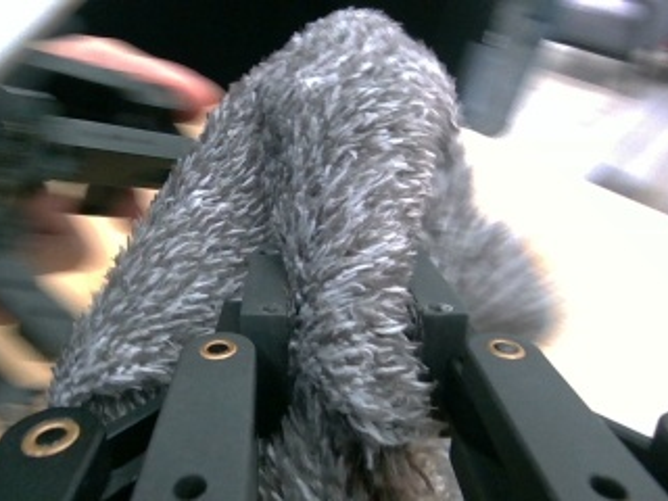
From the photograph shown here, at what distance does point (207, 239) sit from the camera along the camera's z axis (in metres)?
0.091

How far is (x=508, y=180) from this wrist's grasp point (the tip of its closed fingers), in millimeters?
426

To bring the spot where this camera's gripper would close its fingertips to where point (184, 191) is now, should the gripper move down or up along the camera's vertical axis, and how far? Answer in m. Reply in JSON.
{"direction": "up", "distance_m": 0.019}

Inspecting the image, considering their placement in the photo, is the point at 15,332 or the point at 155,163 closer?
the point at 15,332

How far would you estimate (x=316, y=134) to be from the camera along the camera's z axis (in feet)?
0.296

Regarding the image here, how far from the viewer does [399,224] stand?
8.4cm

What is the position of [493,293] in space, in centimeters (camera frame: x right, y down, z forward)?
(3.6, 1.0, 10.7)

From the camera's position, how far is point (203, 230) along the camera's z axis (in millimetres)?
92

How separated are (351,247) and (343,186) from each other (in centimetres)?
1.3

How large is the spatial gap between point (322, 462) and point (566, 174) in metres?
0.522

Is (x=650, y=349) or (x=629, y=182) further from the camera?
(x=629, y=182)

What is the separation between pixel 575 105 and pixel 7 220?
2.911 meters

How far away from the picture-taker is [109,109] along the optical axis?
13.9 centimetres

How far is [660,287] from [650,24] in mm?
2923

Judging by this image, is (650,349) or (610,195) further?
(610,195)

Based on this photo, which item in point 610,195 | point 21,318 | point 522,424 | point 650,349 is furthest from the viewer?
point 610,195

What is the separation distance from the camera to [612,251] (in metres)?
0.414

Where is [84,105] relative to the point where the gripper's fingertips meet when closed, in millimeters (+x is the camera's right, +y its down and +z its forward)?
(-77, -52, 22)

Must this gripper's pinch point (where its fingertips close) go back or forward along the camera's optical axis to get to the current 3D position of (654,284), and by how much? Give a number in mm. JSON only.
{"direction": "forward", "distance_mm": 273}

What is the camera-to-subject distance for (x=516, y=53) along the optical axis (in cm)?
169.5

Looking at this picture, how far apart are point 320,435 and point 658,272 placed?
1.392ft

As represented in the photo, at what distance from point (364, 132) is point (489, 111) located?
6.403 feet

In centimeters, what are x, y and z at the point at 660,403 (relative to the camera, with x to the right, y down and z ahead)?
(20.1, 9.5, 29.6)

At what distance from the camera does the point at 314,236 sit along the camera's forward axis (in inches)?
3.25

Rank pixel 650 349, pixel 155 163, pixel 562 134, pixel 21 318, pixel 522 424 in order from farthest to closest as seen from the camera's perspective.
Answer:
pixel 562 134
pixel 650 349
pixel 155 163
pixel 21 318
pixel 522 424

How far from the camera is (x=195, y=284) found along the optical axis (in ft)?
0.293

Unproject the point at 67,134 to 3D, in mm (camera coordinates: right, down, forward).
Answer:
(-76, -33, 123)
